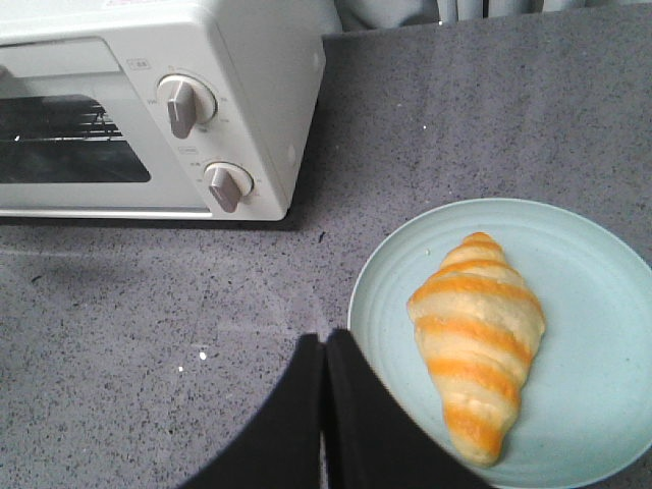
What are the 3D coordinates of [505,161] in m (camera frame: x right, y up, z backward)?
(0.150, 0.062, -0.428)

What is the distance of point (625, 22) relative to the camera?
50.4 centimetres

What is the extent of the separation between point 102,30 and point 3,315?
28.5 cm

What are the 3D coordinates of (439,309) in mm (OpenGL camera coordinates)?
(68, -47, -310)

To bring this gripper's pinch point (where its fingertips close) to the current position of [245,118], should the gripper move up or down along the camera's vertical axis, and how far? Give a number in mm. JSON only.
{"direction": "up", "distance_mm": 104}

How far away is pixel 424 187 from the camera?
0.429 metres

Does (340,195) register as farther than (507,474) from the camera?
Yes

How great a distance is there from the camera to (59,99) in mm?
339

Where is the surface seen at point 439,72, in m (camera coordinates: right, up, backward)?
(0.113, 0.166, -0.517)

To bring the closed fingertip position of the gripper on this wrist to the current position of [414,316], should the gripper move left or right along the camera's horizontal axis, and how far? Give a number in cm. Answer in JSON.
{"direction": "right", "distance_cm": 5.5}

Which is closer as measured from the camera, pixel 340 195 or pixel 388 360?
pixel 388 360

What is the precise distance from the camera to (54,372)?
389mm

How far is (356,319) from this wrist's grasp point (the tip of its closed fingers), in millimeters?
228

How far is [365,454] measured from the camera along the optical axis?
0.067 metres

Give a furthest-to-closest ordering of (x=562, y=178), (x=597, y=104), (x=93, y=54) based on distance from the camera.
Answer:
(x=597, y=104)
(x=562, y=178)
(x=93, y=54)

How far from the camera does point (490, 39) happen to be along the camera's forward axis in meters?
0.532

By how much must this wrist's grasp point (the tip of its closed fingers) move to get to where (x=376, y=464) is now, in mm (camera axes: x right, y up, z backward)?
(5, 2, 52)

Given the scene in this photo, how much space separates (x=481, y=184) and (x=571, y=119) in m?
0.106

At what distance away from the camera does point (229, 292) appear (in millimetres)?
403

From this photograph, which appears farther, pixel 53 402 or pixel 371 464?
pixel 53 402

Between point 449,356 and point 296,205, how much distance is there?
0.204 meters

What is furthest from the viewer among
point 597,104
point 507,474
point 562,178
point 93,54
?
point 597,104

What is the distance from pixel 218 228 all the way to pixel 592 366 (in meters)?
0.307

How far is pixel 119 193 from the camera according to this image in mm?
415

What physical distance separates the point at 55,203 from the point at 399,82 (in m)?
0.349

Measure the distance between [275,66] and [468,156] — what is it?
187mm

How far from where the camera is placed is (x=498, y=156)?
17.05 inches
